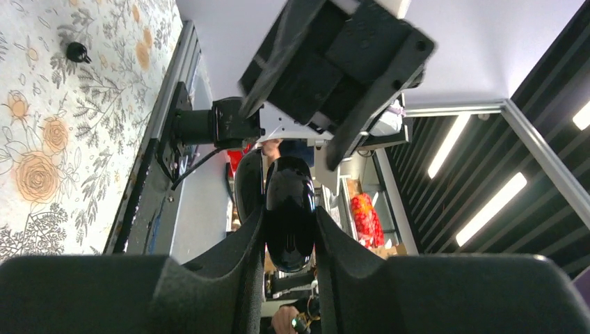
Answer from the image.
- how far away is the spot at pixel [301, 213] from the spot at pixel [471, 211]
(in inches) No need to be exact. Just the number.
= 141
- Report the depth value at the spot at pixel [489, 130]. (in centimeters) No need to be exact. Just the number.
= 280
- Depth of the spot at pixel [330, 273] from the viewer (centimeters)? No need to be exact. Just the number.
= 8
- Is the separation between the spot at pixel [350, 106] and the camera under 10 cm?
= no
